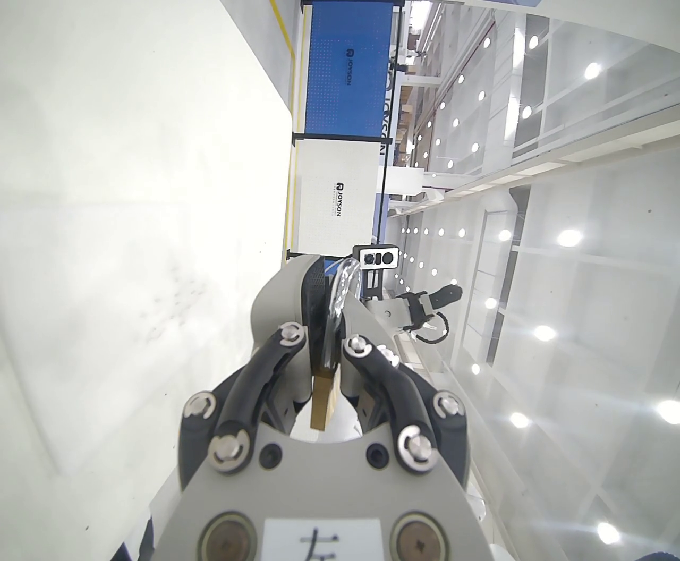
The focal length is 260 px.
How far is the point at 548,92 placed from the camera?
3.985 meters

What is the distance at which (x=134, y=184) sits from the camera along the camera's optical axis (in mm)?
210

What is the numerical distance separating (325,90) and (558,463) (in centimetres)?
598.0

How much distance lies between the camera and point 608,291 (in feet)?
10.231

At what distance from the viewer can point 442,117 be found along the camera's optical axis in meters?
6.514

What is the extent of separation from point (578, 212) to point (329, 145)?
3.984 metres

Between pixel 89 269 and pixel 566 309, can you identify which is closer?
pixel 89 269

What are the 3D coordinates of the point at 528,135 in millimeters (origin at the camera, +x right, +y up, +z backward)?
(3674, 2707, -4479)

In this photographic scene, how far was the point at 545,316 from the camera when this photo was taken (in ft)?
13.008

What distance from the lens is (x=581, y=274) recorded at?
348.7 cm

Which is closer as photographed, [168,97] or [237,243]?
[168,97]

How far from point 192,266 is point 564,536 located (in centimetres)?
580.4

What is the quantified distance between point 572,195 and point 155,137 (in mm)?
5525

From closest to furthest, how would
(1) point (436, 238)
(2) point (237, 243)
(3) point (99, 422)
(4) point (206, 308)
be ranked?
(3) point (99, 422)
(4) point (206, 308)
(2) point (237, 243)
(1) point (436, 238)

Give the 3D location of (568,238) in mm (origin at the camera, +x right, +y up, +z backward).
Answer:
(3759, 670, -3823)

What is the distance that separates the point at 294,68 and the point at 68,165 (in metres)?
3.349

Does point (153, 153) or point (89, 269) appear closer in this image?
point (89, 269)

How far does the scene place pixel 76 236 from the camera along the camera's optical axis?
168 millimetres

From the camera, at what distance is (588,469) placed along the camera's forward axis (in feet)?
9.936

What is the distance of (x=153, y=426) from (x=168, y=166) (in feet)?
0.937

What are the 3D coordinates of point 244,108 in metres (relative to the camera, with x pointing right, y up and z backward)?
(-0.135, 0.269, -0.385)

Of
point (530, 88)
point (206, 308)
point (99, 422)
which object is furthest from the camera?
point (530, 88)

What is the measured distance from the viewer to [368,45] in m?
2.645
